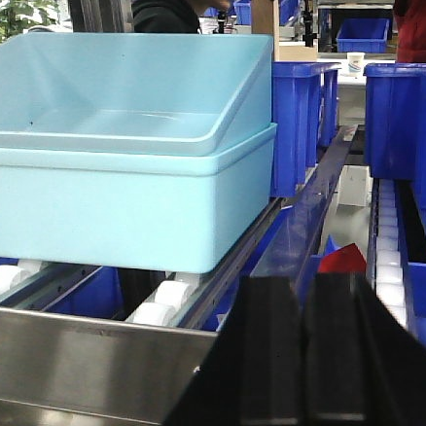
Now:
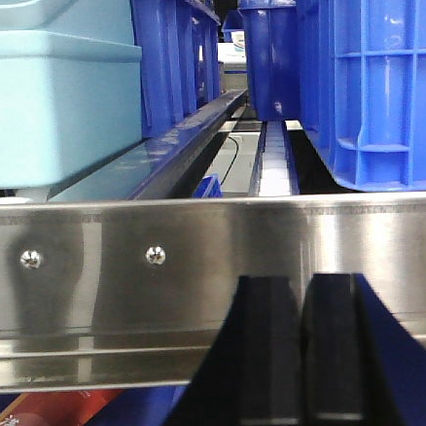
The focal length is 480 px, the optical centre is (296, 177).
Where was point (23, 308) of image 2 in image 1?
hidden
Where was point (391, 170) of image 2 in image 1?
out of view
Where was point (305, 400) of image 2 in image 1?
on the gripper
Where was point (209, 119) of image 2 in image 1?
[328, 184]
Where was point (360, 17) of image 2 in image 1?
out of view
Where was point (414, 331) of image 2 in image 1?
out of view
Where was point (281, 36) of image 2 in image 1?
[402, 102]
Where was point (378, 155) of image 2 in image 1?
out of view
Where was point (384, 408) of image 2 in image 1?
on the gripper
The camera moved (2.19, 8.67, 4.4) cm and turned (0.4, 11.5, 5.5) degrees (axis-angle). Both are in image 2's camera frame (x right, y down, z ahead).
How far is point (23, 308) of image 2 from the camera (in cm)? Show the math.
In image 1: hidden, so can't triangulate
Depth: about 22.0 cm
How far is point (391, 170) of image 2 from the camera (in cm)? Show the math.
In image 1: out of view, so can't triangulate
Depth: about 28.5 cm
